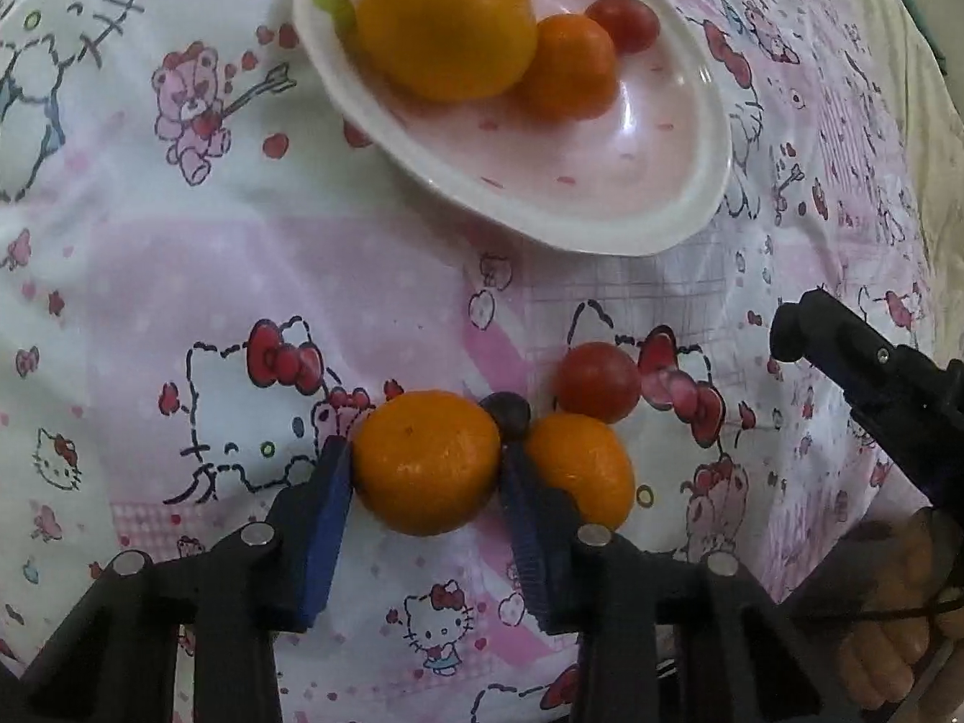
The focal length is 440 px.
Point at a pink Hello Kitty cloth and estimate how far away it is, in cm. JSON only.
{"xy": [151, 274], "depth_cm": 11.0}
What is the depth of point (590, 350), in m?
0.146
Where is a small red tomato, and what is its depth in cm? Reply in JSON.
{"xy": [598, 378], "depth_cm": 14.1}
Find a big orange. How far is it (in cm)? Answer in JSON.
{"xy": [426, 453], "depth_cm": 11.0}
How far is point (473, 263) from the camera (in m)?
0.148
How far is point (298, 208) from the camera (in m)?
0.130
